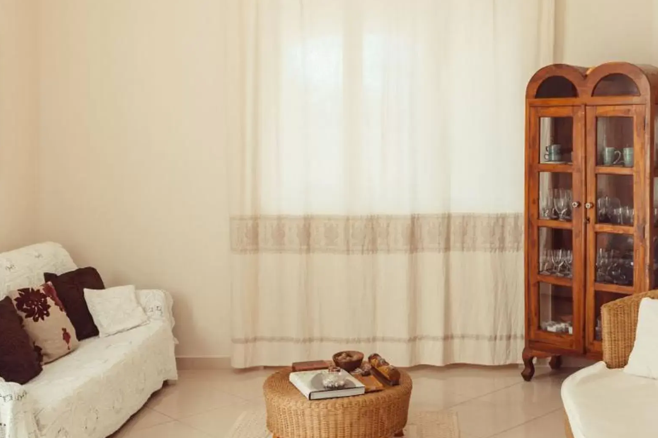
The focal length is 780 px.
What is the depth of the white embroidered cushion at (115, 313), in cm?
411.3
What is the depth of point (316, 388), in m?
3.186
